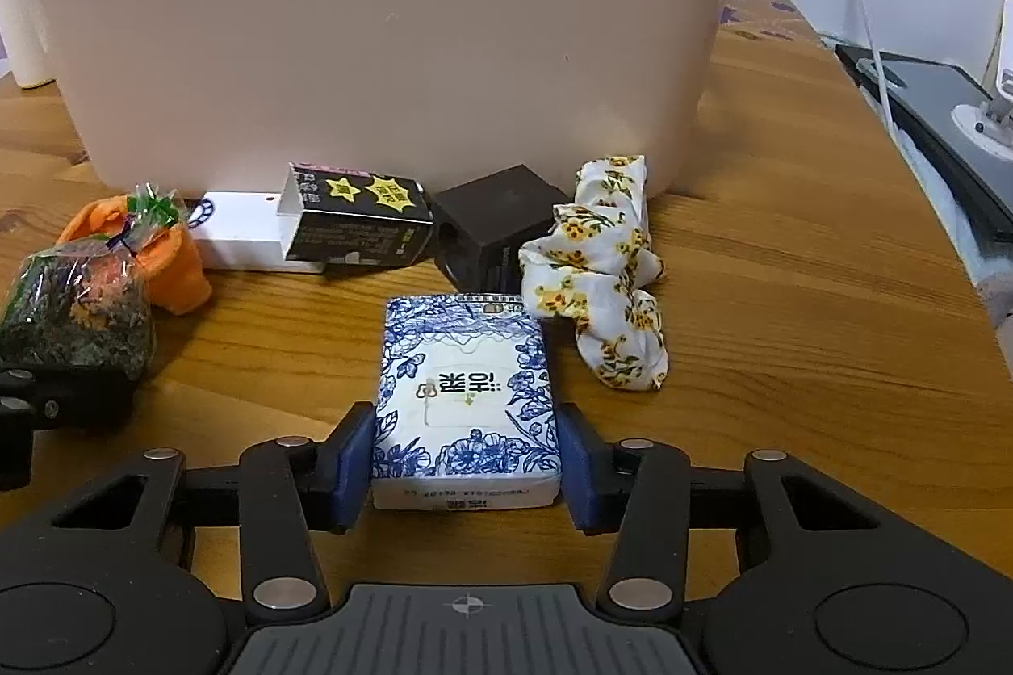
object width the blue-and-white floral tissue pack: 40 millimeters
the blue-and-white floral tissue pack distance to camera: 137 millimeters
